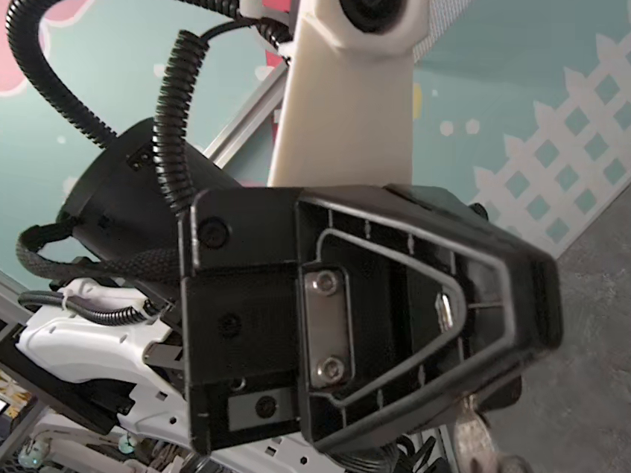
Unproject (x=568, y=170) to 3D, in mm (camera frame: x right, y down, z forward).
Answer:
(373, -94, 677)

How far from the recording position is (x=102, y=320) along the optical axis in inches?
15.20

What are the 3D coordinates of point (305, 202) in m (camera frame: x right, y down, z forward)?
(-0.001, -0.009, 0.137)

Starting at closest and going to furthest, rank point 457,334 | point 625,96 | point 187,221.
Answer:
point 457,334 → point 187,221 → point 625,96

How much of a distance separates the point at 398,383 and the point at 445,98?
0.62m

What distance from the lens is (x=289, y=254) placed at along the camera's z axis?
5.55 inches

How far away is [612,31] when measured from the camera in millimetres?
617

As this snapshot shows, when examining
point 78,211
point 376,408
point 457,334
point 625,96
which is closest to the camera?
point 457,334

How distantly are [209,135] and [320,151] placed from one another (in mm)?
564

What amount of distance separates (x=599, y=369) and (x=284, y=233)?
45.6 cm

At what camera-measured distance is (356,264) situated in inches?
5.10

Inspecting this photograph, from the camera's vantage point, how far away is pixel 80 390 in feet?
1.42

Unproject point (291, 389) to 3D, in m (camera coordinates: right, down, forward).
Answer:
(-0.005, 0.041, 0.149)

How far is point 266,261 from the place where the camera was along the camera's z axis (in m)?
0.14

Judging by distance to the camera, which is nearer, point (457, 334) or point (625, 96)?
point (457, 334)

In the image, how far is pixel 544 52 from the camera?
2.078ft

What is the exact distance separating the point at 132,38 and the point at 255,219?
0.61 m

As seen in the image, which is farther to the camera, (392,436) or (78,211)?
(78,211)

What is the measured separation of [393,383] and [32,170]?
72.4cm

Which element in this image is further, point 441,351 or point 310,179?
point 310,179

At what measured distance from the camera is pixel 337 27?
0.486ft

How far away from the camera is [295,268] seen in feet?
0.47

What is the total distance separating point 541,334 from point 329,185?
8.9 centimetres
